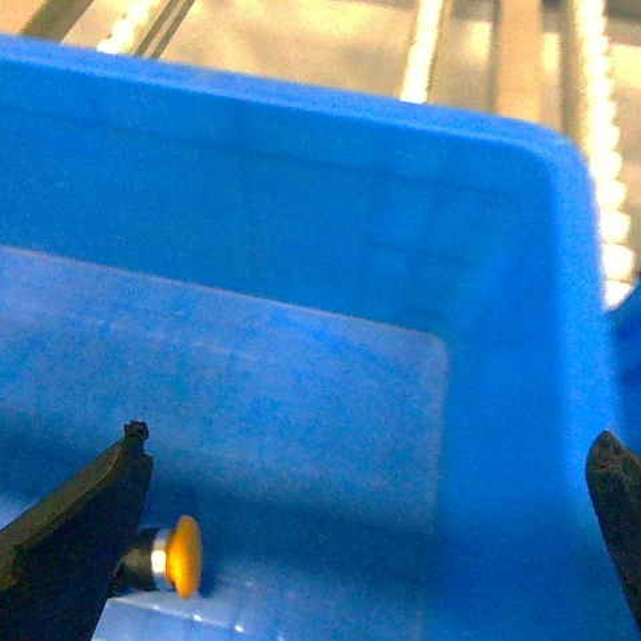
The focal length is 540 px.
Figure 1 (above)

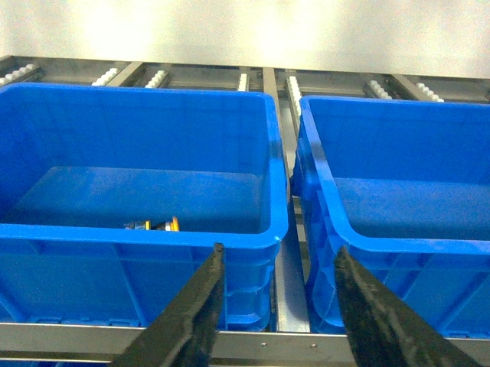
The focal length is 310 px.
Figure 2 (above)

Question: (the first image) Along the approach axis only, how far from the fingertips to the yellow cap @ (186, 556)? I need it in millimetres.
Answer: 80

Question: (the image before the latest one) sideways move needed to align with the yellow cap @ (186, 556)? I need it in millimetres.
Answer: left: 69

